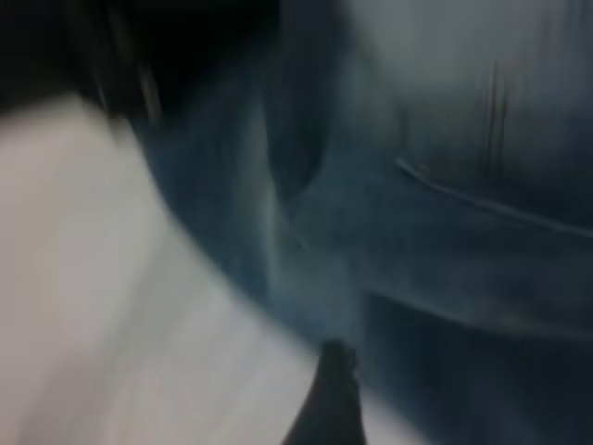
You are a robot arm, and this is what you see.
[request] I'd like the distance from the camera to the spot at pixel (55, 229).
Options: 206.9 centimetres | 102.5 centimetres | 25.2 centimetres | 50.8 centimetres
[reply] 50.8 centimetres
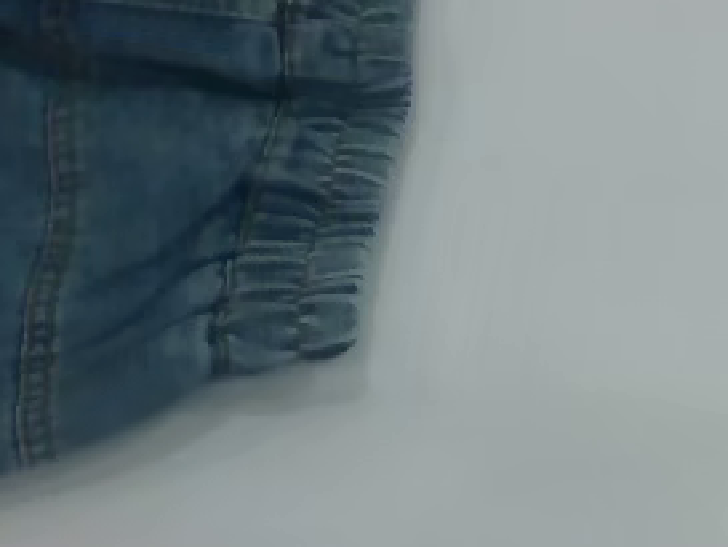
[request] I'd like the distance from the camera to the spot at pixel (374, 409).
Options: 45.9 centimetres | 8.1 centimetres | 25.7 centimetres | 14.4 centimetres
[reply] 45.9 centimetres
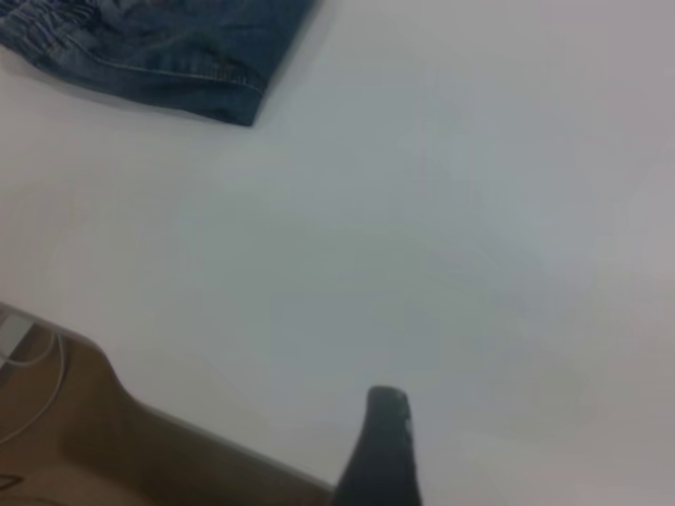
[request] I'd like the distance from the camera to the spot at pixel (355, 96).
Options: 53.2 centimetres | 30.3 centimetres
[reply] 53.2 centimetres
